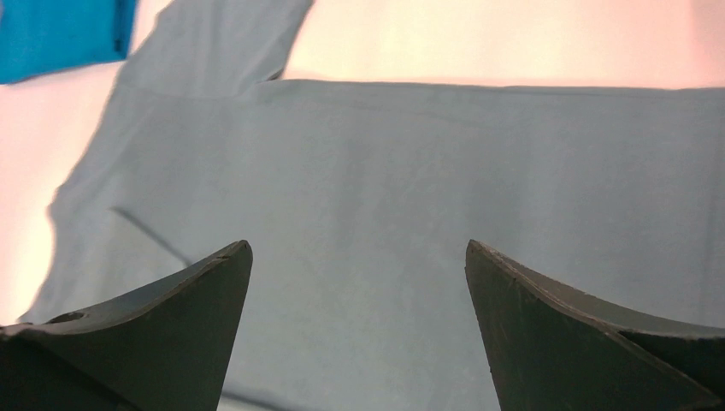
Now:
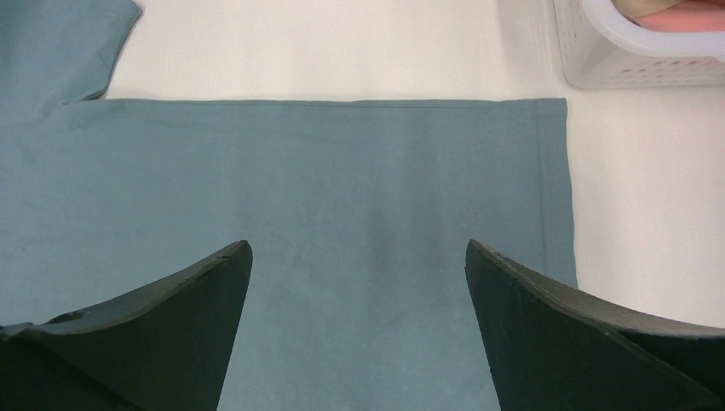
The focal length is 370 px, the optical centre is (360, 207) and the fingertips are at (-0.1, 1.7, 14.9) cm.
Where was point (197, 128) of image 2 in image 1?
[356, 107]
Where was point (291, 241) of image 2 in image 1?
[431, 216]
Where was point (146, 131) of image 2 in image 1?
[314, 107]
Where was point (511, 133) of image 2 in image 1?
[685, 126]
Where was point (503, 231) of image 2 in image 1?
[657, 232]
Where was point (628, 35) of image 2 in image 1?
out of view
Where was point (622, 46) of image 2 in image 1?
out of view
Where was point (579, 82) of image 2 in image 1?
out of view
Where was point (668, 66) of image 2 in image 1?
out of view
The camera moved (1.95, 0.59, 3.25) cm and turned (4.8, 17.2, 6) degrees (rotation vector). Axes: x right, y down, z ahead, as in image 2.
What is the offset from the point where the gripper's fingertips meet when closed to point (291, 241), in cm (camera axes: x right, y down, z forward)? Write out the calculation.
In image 1: (431, 216)
Lens distortion: small
With the camera's turn undone = (431, 216) rotated by (-4.8, -17.2, -6) degrees = (321, 245)
Shift in x = 321 - 291 = 30 px
Pixels from centre = 321 - 360 = -39 px
Depth = (focal length * move right - pixels from centre * move ahead) / shift = (370 * 1.95 - (-39) * 3.25) / 30 = (721.5 - (-126.75)) / 30 = 848.25 / 30 = 28.3 cm
Right of the camera = (x - centre x) * depth / focal length = (291 - 360) * 28.3 / 370 = -5.3 cm
Down from the camera = (y - centre y) * depth / focal length = (241 - 207) * 28.3 / 370 = 2.6 cm
Offset = (right, down, depth) - fingertips = (-5.3, 2.6, 28.3) - (-0.1, 1.7, 14.9) = (-5.2, 0.9, 13.4) cm
Between the fingers? no
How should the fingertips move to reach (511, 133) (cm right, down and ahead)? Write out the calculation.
In image 1: (685, 126)
Lens distortion: small
With the camera's turn undone = (685, 126) rotated by (-4.8, -17.2, -6) degrees = (516, 147)
Shift in y = 147 - 133 = 14 px
Pixels from centre = 147 - 207 = -60 px
Depth = (focal length * move down - pixels from centre * move ahead) / shift = (370 * 0.59 - (-60) * 3.25) / 14 = (218.3 - (-195)) / 14 = 413.3 / 14 = 29.5 cm
Right of the camera = (x - centre x) * depth / focal length = (511 - 360) * 29.5 / 370 = 12.0 cm
Down from the camera = (y - centre y) * depth / focal length = (133 - 207) * 29.5 / 370 = -5.9 cm
Offset = (right, down, depth) - fingertips = (12.0, -5.9, 29.5) - (-0.1, 1.7, 14.9) = (12.1, -7.6, 14.6) cm
Between the fingers? no
